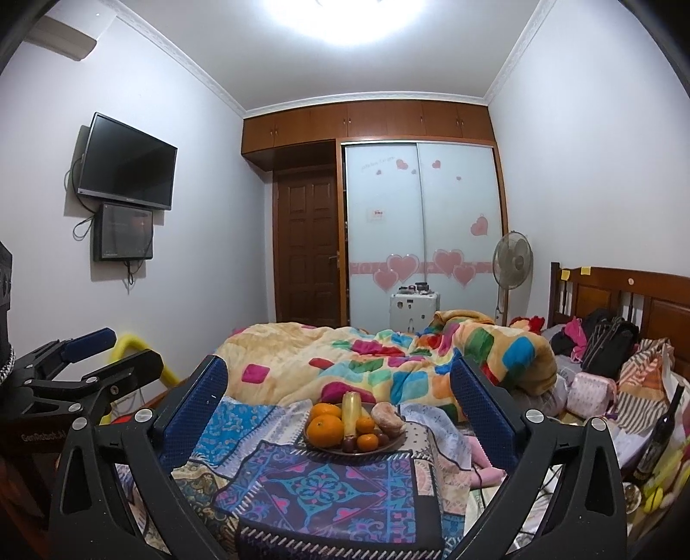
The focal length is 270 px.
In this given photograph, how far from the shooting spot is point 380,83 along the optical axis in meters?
1.94

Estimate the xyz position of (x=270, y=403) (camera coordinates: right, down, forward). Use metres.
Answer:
(-0.201, 0.353, 0.731)

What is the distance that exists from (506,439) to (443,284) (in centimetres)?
231.4

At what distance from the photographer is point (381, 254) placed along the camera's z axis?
232.0 centimetres

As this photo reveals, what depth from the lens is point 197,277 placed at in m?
1.85

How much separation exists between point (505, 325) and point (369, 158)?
6.390 ft

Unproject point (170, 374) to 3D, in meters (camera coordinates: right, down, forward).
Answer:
(-1.068, 0.568, 1.400)

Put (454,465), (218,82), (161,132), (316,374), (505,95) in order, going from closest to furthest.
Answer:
1. (454,465)
2. (316,374)
3. (161,132)
4. (505,95)
5. (218,82)

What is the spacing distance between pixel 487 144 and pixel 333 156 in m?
1.61

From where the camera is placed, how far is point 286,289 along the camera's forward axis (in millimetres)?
3125

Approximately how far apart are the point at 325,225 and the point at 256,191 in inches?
35.24

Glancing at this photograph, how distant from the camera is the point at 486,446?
0.259 ft

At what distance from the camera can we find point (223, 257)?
7.300ft

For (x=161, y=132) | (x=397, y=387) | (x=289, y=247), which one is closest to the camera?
(x=397, y=387)

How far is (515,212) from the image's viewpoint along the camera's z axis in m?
1.86

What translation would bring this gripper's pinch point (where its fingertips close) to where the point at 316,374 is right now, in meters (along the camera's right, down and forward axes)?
(-0.067, 0.256, 0.712)

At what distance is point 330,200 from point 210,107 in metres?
1.67

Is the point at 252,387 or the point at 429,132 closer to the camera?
the point at 252,387

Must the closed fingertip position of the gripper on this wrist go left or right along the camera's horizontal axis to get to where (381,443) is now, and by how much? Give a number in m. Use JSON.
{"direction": "right", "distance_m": 0.077}

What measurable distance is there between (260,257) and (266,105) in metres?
1.74

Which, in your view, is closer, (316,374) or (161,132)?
(316,374)

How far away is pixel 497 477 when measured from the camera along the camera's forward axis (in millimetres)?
407

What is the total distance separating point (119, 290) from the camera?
1.10 m

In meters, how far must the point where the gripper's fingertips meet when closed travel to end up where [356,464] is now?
0.36

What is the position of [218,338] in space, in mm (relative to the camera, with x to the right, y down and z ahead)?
(-1007, 452, 2094)

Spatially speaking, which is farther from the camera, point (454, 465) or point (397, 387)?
point (397, 387)

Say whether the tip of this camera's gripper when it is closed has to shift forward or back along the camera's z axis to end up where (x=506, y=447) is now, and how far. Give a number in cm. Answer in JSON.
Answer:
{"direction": "back", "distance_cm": 6.2}
